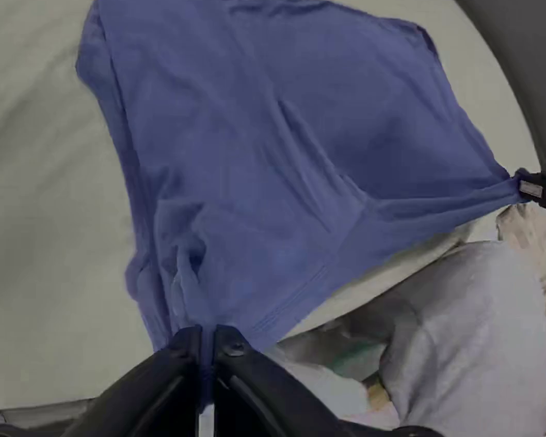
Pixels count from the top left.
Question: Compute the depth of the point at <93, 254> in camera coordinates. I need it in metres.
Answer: About 0.173 m

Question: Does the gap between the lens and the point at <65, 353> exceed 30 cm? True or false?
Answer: False

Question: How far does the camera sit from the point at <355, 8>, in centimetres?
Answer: About 38.5 cm

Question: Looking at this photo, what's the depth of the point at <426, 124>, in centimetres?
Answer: About 37.3 cm

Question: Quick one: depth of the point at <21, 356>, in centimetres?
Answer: About 13.5 cm

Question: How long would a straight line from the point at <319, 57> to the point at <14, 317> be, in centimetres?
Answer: About 38.9 cm

